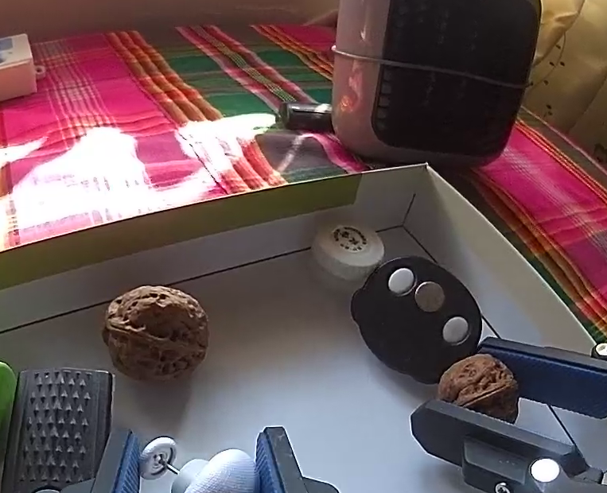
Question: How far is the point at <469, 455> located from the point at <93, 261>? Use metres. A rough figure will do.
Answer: 0.13

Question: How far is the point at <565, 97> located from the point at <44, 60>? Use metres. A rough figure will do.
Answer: 0.67

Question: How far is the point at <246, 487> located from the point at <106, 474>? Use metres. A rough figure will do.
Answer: 0.03

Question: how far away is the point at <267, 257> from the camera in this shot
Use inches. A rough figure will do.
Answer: 8

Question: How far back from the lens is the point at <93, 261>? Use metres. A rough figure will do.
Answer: 0.15

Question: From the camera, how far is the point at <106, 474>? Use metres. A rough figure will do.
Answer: 0.09

